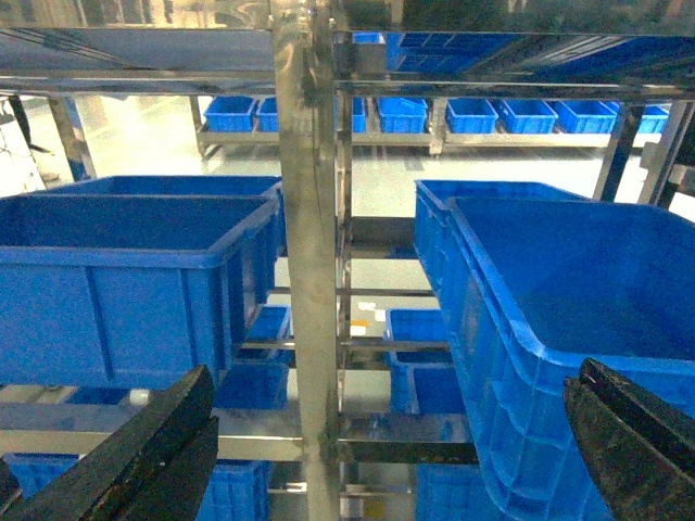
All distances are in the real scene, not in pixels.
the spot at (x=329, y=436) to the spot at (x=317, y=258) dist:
8 in
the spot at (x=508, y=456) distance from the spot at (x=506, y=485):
1 in
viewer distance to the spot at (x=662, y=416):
3 in
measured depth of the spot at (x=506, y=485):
14 in
